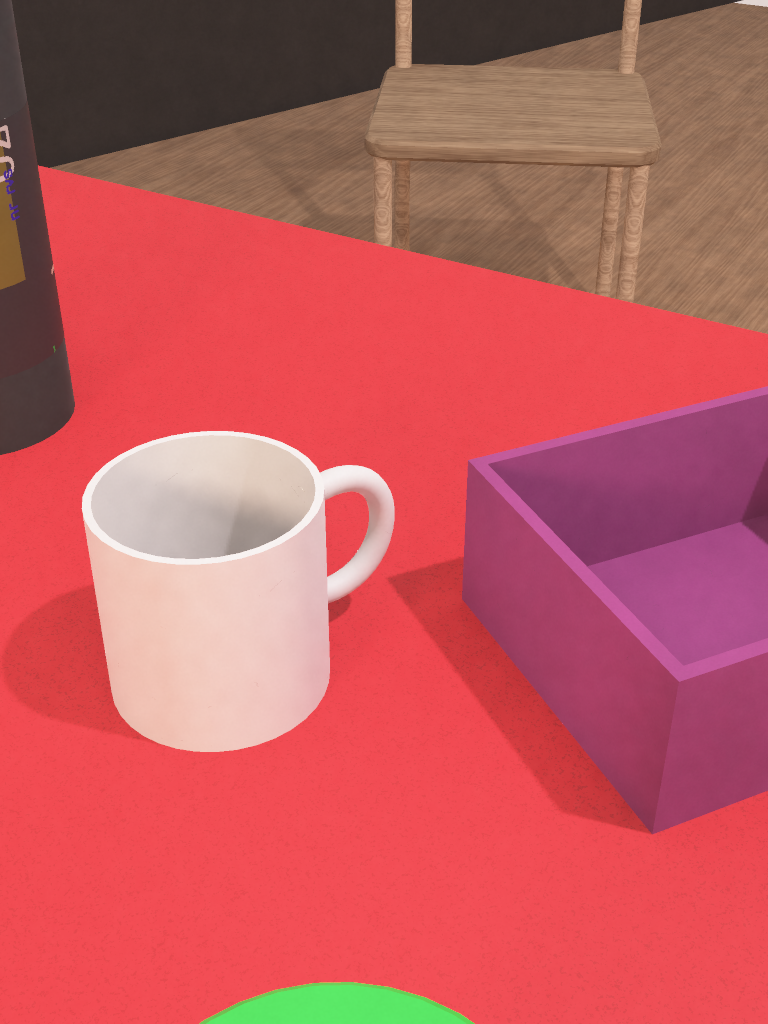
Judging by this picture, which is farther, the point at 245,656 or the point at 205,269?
the point at 205,269

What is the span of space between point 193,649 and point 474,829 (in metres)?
0.11

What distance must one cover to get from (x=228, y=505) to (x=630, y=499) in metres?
0.17

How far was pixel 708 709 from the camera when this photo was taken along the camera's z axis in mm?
394

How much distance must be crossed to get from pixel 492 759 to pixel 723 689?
9.2 cm

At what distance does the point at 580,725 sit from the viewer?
17.63 inches

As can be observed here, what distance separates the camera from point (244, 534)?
0.49 metres

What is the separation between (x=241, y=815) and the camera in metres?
0.42

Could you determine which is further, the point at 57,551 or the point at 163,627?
the point at 57,551

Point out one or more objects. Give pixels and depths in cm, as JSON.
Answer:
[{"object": "mug", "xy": [229, 614], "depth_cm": 41.6}]

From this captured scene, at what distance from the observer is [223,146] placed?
3.25 meters

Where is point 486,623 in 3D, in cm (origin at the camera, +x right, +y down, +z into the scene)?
(4.1, 4.4, 50.3)

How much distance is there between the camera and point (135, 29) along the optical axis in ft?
10.18

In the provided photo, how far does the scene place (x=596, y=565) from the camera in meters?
0.53

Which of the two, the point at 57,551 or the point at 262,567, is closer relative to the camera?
the point at 262,567

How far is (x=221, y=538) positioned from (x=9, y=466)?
162mm

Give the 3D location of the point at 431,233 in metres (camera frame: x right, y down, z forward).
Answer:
(0.103, -0.606, 2.772)

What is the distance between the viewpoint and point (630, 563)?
0.54 m
